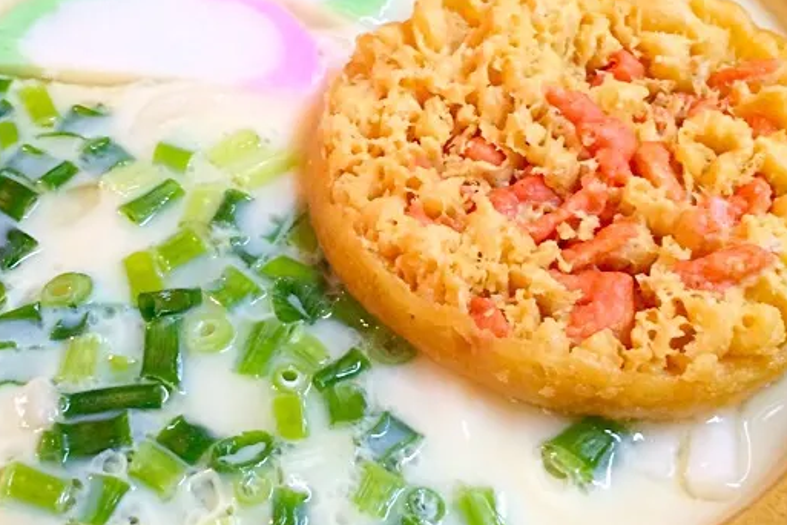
range to the pink shrimp piece at (724,267):
10.0 inches
the green onion piece at (112,399) z distance from camera:
10.1 inches
viewer distance to the surface at (237,358):
10.4 inches
the surface at (365,369) camera distance:
10.4 inches
the surface at (750,303) distance from lens:
9.9 inches
the surface at (279,372) camera distance:
10.3 inches
the green onion piece at (112,399) to the surface at (365,369) dist:
1.5 inches
